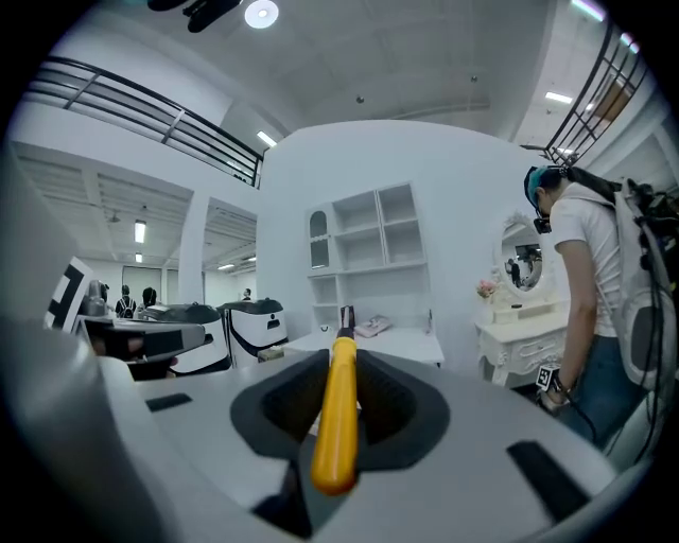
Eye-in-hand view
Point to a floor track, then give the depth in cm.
not in the image
